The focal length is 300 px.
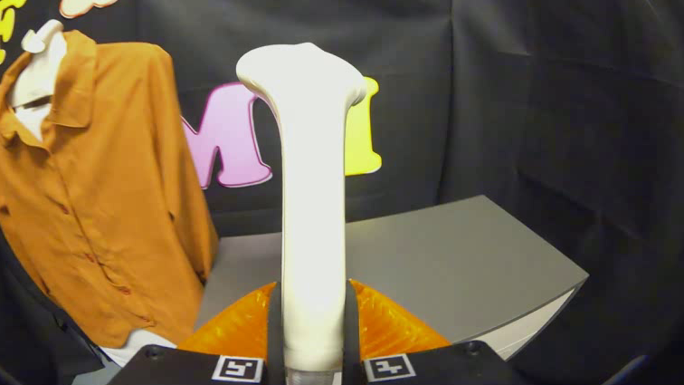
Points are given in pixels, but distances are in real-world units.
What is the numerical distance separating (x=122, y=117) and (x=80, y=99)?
74 millimetres

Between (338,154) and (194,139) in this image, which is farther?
(194,139)

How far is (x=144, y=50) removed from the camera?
0.28 metres

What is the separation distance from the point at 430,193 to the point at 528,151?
1.290 feet

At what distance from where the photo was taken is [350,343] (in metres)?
0.09

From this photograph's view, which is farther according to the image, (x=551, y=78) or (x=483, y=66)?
(x=483, y=66)

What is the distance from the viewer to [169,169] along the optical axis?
1.059 ft

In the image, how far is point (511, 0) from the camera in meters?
0.56

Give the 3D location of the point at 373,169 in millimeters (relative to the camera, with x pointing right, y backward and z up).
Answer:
(97, -909, 78)

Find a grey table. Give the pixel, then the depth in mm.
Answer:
(454,254), 422 mm

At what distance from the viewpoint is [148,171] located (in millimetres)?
312

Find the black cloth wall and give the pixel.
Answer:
[573, 91]

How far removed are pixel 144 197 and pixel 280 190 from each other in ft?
1.77

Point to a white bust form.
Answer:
(38, 64)

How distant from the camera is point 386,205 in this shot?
38.82 inches

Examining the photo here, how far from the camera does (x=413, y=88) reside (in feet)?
2.70

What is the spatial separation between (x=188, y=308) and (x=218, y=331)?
375 mm

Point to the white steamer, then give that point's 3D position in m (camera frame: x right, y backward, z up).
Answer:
(309, 181), at (-0.014, -0.130, 0.005)

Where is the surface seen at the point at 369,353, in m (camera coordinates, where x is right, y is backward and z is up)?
(0.010, -0.084, -0.061)

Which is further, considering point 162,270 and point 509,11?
point 509,11

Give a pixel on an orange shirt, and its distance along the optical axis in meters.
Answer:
(102,181), 0.300 meters

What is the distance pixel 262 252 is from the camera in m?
0.47
